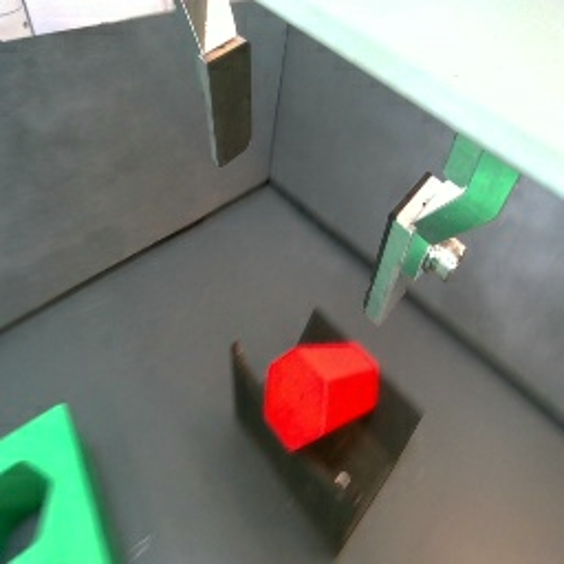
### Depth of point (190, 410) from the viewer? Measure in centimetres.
About 31.3 centimetres.

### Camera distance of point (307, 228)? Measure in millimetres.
About 477 millimetres.

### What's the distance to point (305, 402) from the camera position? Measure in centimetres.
About 22.2 centimetres.

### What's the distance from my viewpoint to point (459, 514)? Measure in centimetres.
About 27.2 centimetres.

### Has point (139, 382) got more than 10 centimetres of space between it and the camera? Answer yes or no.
Yes.

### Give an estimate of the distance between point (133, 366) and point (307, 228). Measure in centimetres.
About 26.0 centimetres.

